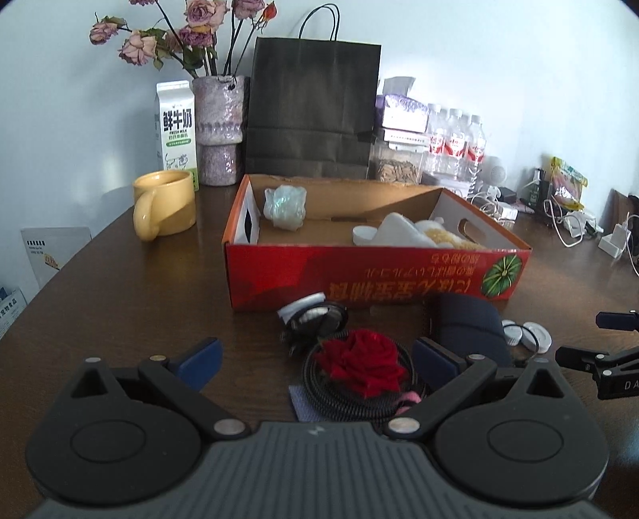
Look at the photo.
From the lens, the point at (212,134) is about 53.4 centimeters away.
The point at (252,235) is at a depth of 35.3 centimeters.
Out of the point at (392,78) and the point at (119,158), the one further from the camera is the point at (119,158).
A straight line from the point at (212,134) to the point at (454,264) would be 50.9 centimeters long.
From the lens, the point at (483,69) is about 56.1 centimeters away.
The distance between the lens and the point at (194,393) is 7.1 centimeters.
